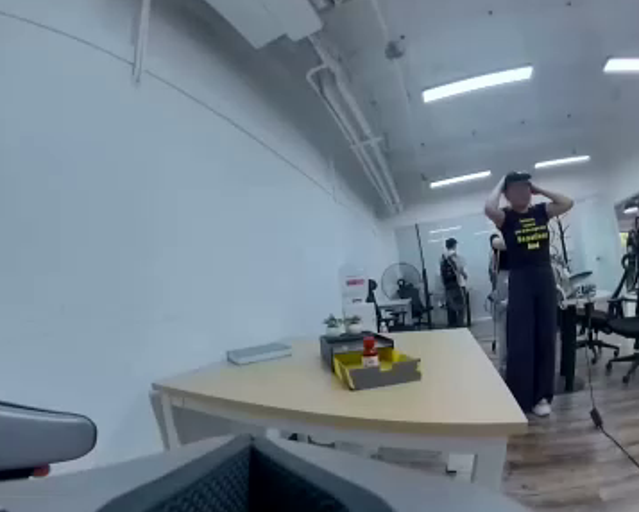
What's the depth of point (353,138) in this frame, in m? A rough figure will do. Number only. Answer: 3.3
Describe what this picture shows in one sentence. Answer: A robot's-eye view of a room shows a light wooden table holding a grey and yellow box, a small red-capped bottle and little plants, with people standing in the background.
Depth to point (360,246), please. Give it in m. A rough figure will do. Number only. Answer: 4.3
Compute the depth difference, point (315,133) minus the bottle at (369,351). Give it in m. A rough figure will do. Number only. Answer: 2.7
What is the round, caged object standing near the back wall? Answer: It is a large fan.
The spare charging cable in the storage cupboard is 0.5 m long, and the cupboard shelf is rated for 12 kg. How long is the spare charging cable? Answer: 0.5 m
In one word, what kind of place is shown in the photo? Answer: Office
